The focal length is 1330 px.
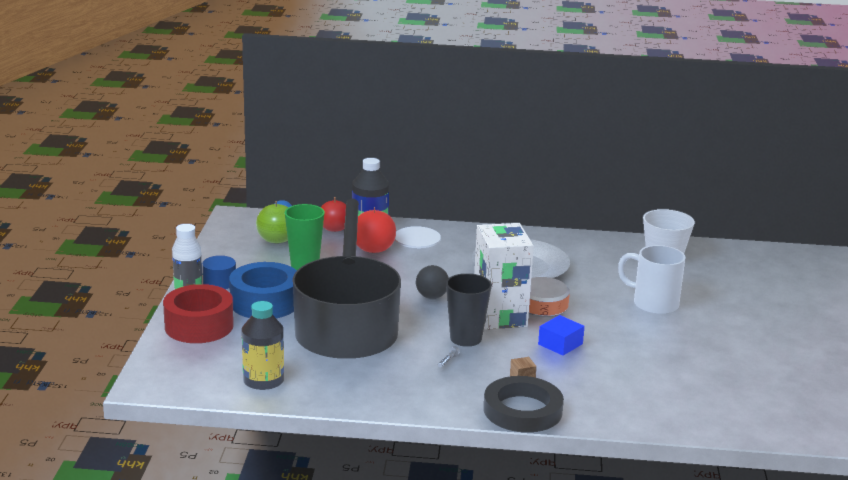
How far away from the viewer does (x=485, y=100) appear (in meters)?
2.756

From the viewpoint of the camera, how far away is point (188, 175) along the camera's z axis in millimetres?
4349

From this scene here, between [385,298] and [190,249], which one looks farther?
[190,249]

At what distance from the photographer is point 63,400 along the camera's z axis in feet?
10.183

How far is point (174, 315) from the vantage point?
2064 mm

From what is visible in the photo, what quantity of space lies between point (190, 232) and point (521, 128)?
0.875m

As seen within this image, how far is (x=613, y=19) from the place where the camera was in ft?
20.366

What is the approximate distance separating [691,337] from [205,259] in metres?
0.821

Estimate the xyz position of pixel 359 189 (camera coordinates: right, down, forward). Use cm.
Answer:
(-11.7, -9.1, 240.1)

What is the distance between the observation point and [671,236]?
92.27 inches

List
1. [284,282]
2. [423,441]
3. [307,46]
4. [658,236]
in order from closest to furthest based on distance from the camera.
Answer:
1. [423,441]
2. [284,282]
3. [658,236]
4. [307,46]

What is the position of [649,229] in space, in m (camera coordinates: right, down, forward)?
(0.401, -0.019, 2.360)

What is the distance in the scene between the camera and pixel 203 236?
7.966ft

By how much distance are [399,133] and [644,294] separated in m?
0.790

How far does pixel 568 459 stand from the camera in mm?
2953

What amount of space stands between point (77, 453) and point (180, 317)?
99.8 cm

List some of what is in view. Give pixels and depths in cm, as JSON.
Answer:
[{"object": "mug", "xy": [656, 278], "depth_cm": 218.9}, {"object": "ball", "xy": [431, 281], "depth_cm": 220.1}]
